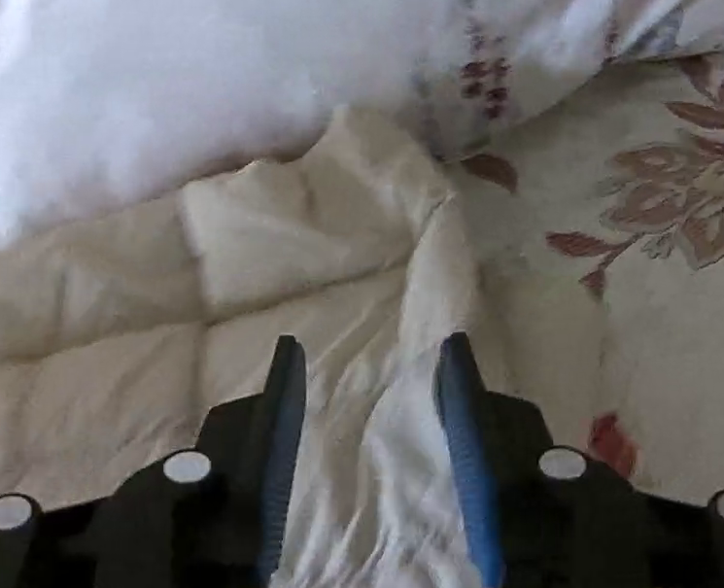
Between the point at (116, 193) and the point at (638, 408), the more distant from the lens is the point at (116, 193).
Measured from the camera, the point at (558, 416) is 6.8 inches away.
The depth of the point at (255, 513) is 3.0 inches.
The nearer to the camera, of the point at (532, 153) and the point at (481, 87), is the point at (481, 87).
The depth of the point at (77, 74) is 7.8 inches.
